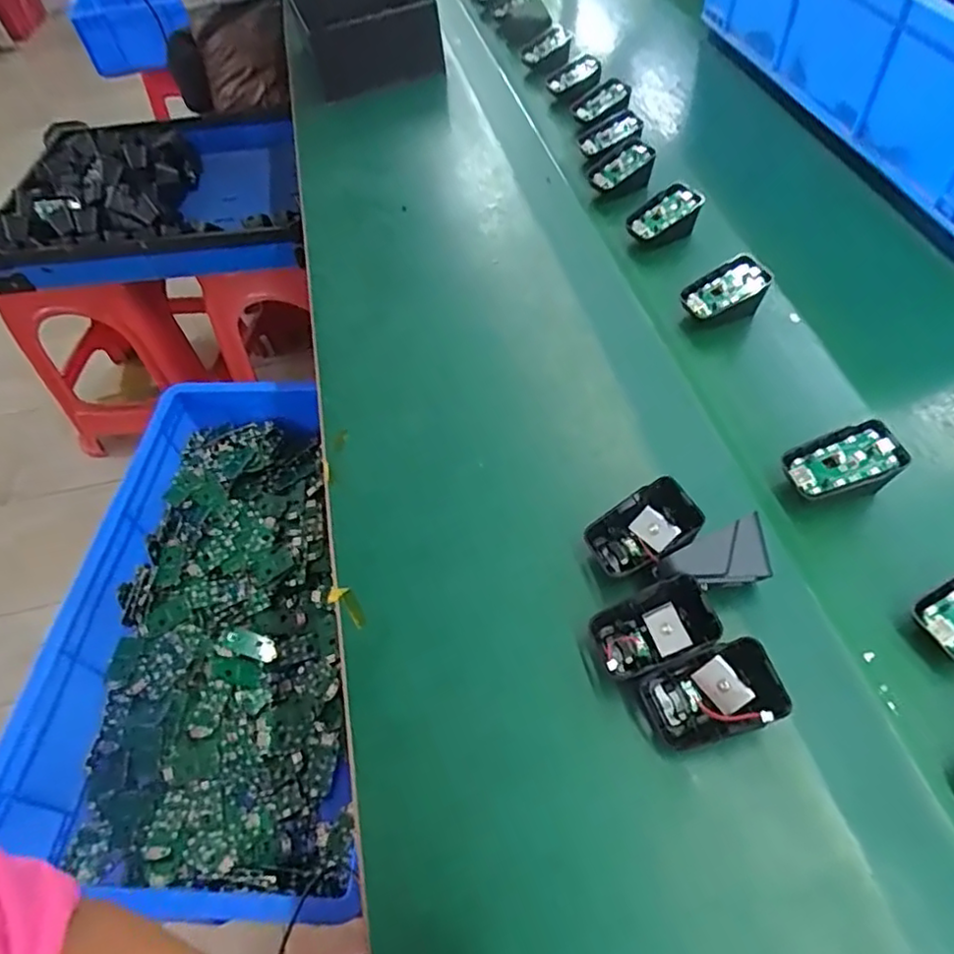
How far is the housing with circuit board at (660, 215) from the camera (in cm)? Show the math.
Opposite edges: (638, 244), (700, 193)
Physical size ≈ 7.9 cm
Size in pixels = √((700 − 638)² + (244 − 193)²) = 80 px
Focal length ≈ 620 px
Depth = focal length × physical size ÷ size in pixels = 620 × 7.9 ÷ 80 = 61.2 cm
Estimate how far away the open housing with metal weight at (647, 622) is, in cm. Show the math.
Opposite edges: (596, 654), (707, 604)
Physical size ≈ 7.1 cm
Size in pixels = √((707 − 596)² + (654 − 604)²) = 122 px
Depth = focal length × physical size ÷ size in pixels = 620 × 7.1 ÷ 122 = 36.1 cm
